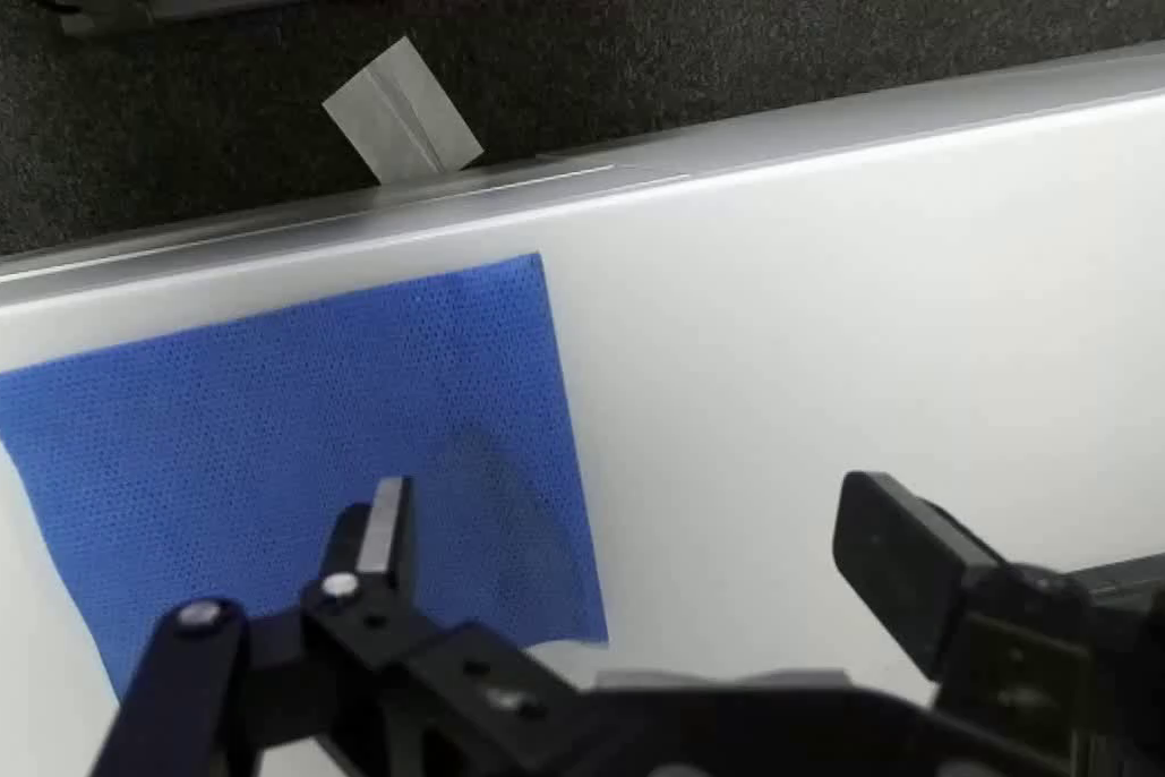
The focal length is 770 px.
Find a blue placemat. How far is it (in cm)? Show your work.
Location: (196, 440)
Edges: (46, 540), (573, 446)
Apparent size = √((573 − 46)² + (540 − 446)²) = 535 px
Physical size ≈ 24.5 cm
Distance from the camera = focal length × physical size / apparent size = 770 × 24.5 / 535 = 35.3 cm
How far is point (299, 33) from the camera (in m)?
1.11
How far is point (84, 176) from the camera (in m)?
1.16
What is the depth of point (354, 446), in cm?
34.9
